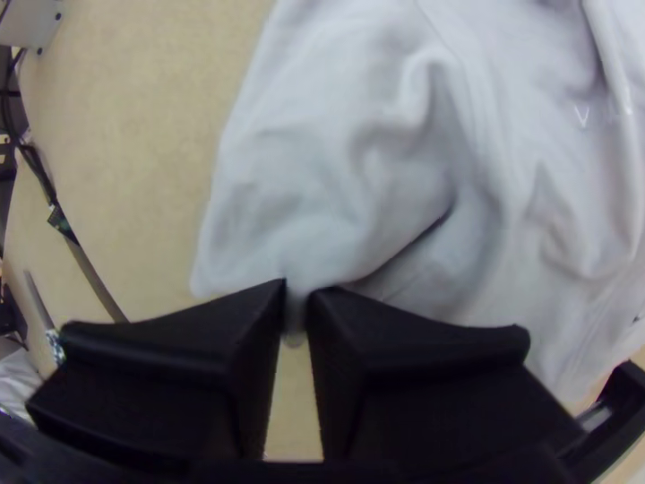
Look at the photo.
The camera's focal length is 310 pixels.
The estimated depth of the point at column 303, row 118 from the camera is 11 cm.
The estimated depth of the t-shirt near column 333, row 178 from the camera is 11 cm.
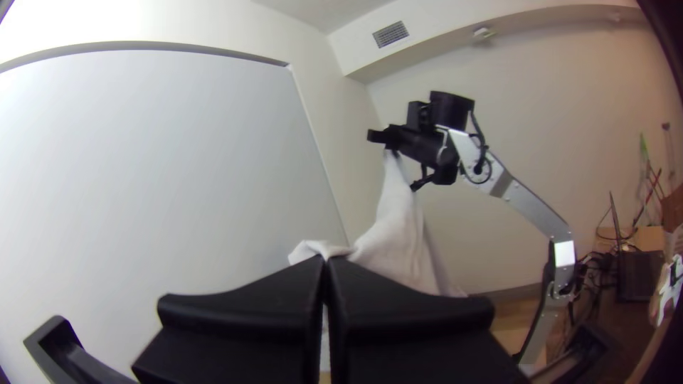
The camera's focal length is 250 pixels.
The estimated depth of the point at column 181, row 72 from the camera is 62 cm.
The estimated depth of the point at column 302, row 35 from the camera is 124 cm.
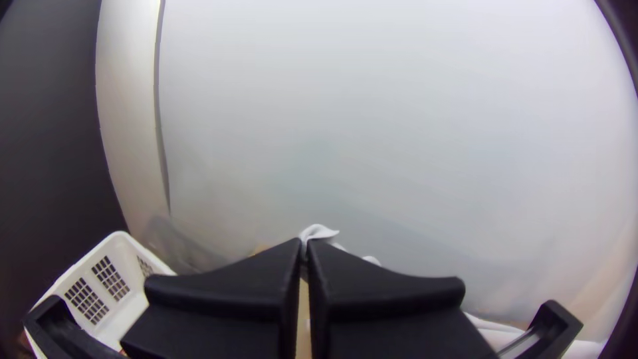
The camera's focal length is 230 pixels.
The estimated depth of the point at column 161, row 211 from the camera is 82 cm.
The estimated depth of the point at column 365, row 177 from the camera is 46 cm.
